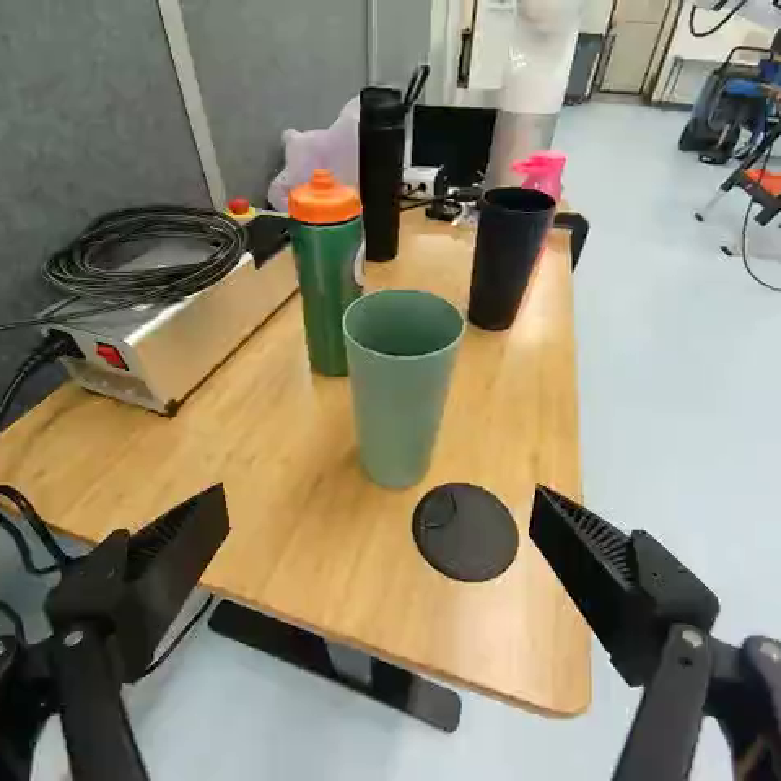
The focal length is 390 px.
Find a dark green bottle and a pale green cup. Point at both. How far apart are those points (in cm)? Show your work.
Dark green bottle: at (324, 207), depth ≈ 34.3 cm
Pale green cup: at (404, 334), depth ≈ 33.1 cm
Gap across the image ≈ 13.4 cm
Depth gap = 34.3 - 33.1 = 1.2 cm
Straight-line distance = sqrt(gap across the image^2 + depth gap^2) = sqrt(13.4^2 + 1.2^2) = 13.5 cm
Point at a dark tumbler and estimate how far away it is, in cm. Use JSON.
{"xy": [516, 215], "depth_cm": 43.4}
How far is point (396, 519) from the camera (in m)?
0.348
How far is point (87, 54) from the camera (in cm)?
43.0
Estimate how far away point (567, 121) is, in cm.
544.1
